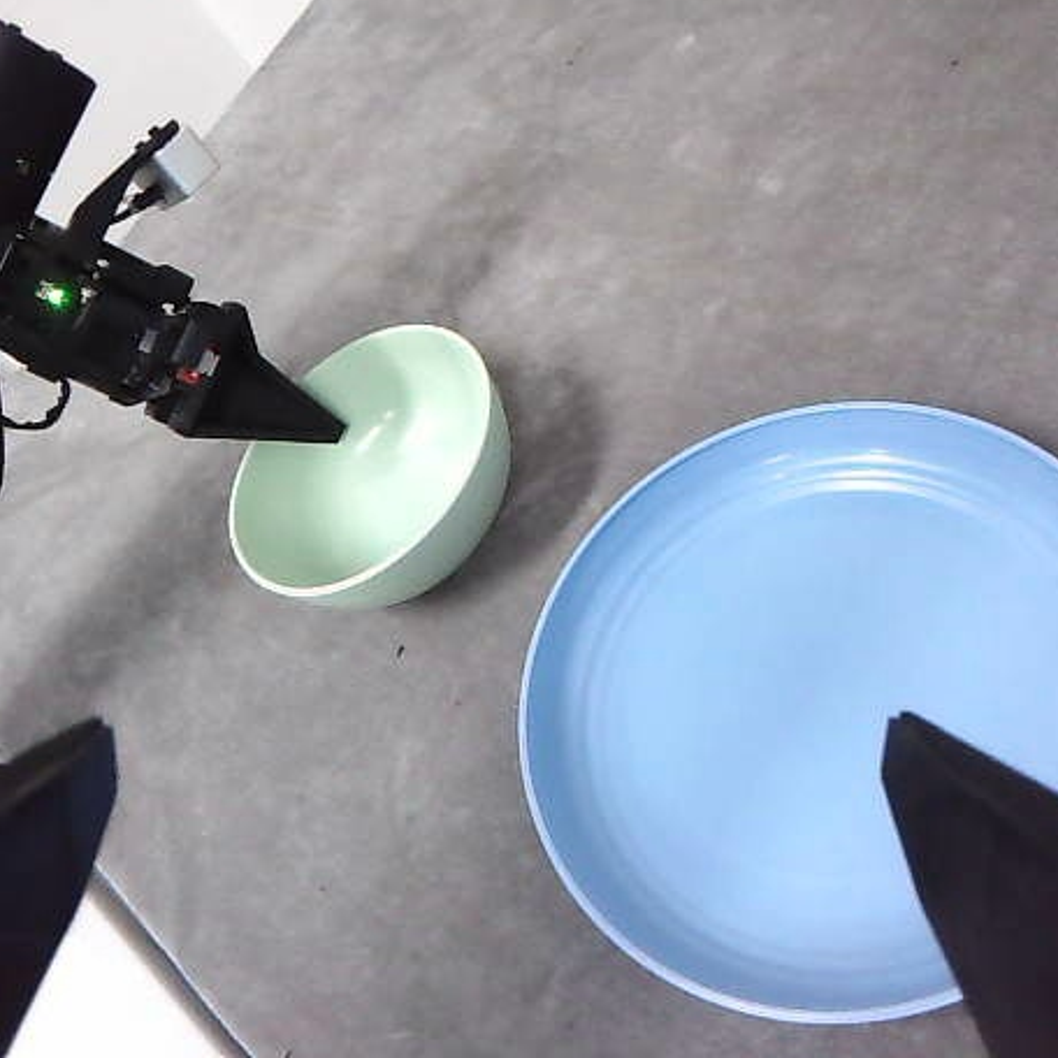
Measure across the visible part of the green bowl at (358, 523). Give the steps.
Real size ≈ 13.1 cm
Opposite edges: (288, 594), (474, 351)
Apparent size = √((474 − 288)² + (594 − 351)²) = 306 px
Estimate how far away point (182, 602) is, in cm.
53.8
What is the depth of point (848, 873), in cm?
30.8
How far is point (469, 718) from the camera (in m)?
0.409
